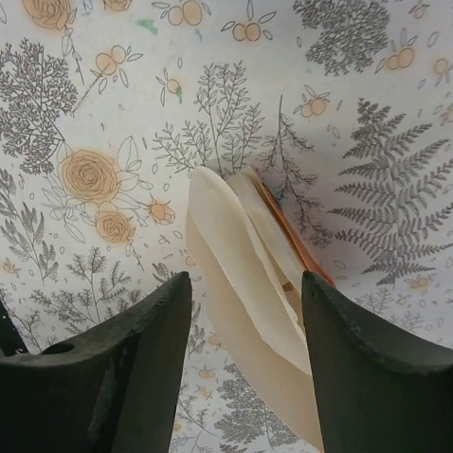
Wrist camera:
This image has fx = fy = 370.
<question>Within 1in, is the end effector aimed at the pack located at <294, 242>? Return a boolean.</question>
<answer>false</answer>
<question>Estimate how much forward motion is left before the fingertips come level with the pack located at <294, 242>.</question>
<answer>In the gripper's forward direction, the gap from the tips to the pack located at <294, 242> measures 55mm.</answer>
